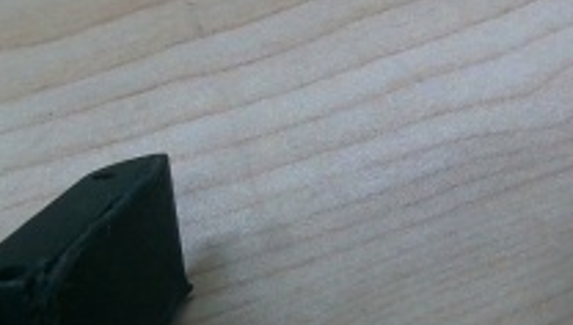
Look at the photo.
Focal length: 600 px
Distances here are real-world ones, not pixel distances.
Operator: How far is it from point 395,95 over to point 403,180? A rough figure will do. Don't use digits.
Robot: two centimetres
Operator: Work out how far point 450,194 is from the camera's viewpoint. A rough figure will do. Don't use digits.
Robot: eleven centimetres
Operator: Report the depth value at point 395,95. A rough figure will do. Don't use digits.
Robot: twelve centimetres
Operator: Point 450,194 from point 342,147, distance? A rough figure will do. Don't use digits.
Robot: two centimetres
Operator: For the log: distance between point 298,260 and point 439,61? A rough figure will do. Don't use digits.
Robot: five centimetres
